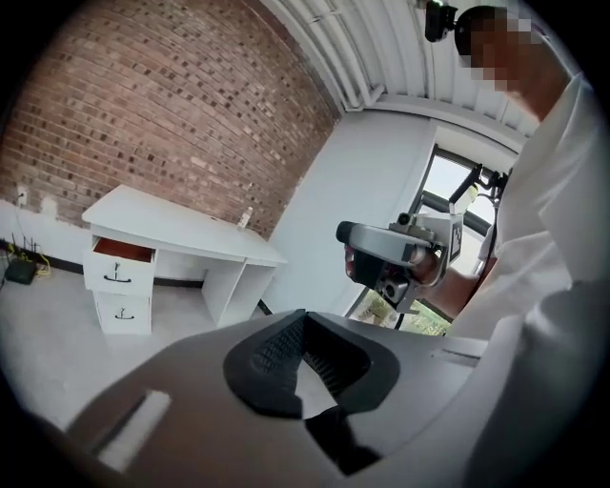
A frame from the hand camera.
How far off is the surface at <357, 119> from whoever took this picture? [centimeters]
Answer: 139.2 centimeters.
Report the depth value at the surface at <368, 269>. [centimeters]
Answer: 19.6 centimeters.
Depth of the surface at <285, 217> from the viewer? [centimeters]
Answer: 163.4 centimeters.
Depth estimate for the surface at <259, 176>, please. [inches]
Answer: 48.5 inches.
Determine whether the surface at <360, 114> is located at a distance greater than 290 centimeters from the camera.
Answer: No.
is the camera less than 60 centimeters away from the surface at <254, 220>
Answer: No.
